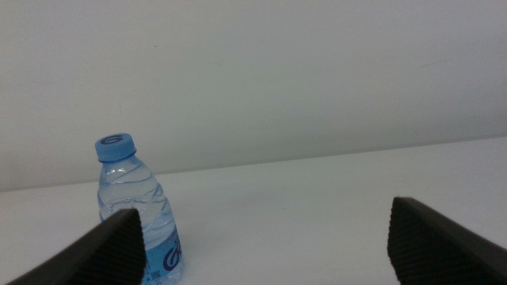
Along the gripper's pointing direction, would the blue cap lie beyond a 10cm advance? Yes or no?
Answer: Yes
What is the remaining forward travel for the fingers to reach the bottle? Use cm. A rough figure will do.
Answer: 19cm
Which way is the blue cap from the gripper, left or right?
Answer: Left
